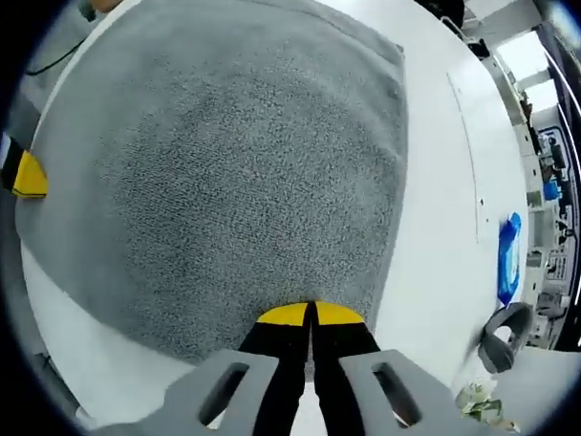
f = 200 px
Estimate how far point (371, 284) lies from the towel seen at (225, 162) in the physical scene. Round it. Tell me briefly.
About 5 inches.
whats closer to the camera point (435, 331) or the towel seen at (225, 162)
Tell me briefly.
Going with the towel seen at (225, 162).
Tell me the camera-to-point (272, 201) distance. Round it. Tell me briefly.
About 4 inches from the camera.
